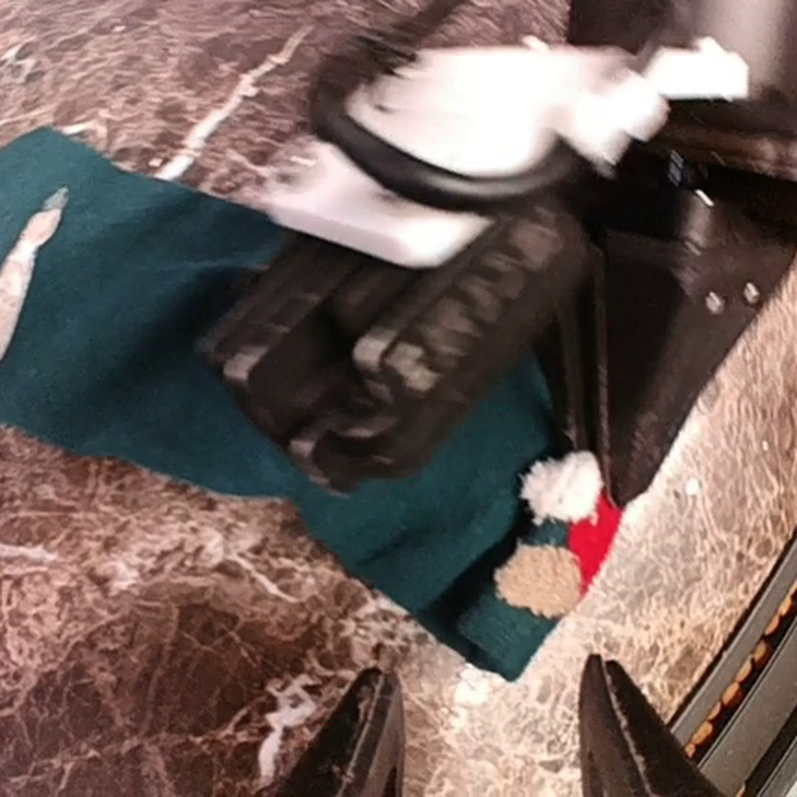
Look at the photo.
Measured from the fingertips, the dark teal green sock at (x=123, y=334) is 13 cm away.
